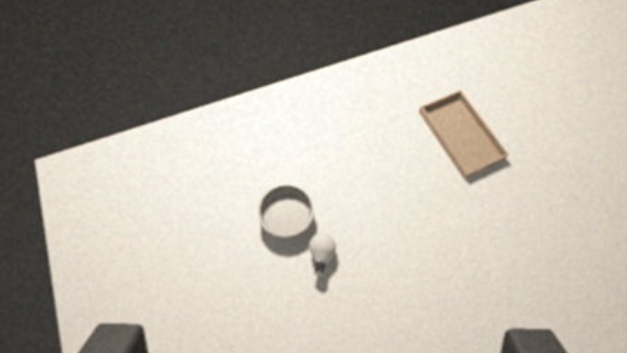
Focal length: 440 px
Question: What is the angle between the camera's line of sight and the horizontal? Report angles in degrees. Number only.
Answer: 65

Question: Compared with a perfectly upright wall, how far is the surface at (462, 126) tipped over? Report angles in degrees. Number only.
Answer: 90

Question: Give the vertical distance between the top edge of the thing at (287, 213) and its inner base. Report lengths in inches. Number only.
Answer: 0.6

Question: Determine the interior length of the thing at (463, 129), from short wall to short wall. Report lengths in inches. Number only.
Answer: 3.6

